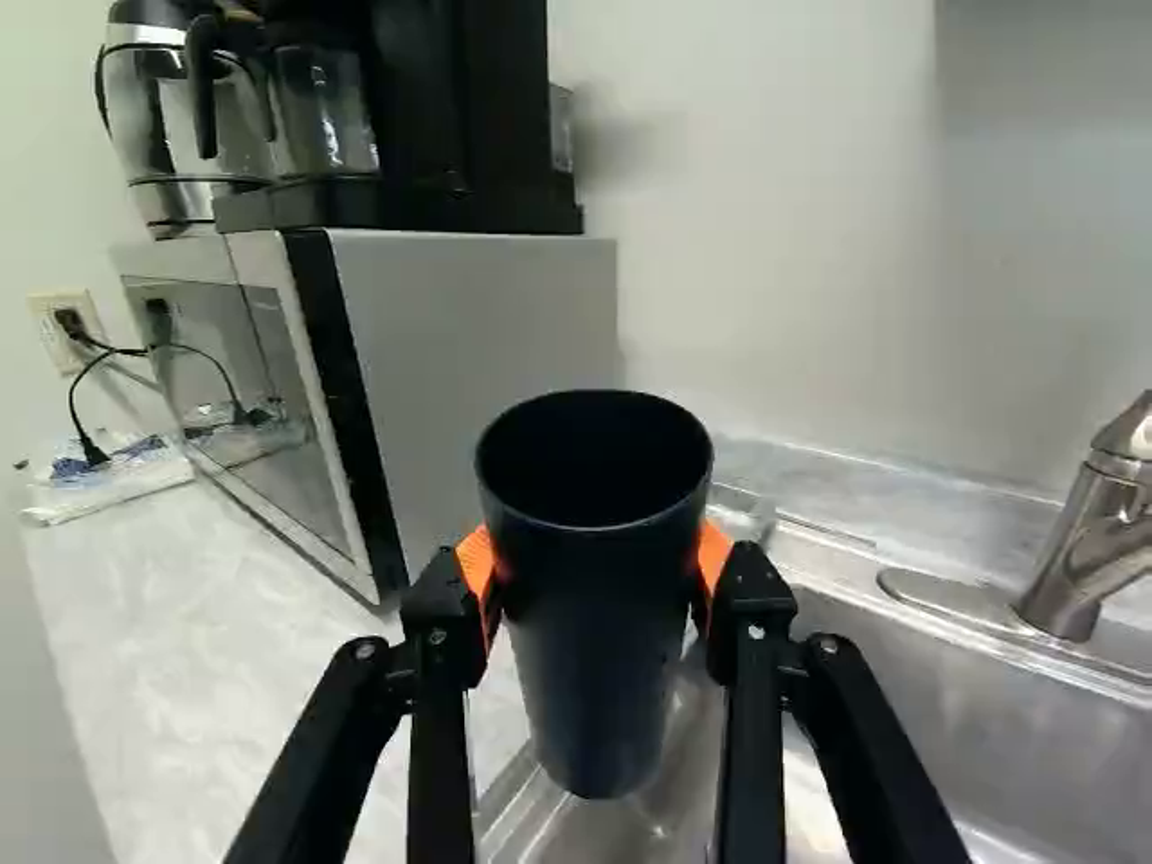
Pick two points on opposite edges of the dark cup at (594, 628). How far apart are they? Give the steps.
Actual size ≈ 16.2 cm
Opposite edges: (594, 391), (594, 796)
Size in pixels = 796 - 391 = 405 px
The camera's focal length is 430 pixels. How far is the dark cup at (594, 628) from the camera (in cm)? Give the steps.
Depth = focal length · actual size / size in pixels = 430 · 16.2 / 405 = 17.2 cm
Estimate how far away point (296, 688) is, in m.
0.338
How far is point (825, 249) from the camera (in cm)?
46.3
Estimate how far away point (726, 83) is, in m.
0.460
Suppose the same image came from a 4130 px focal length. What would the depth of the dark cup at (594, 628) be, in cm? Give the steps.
Depth = focal length · actual size / size in pixels = 4130 · 16.2 / 405 = 165.2 cm
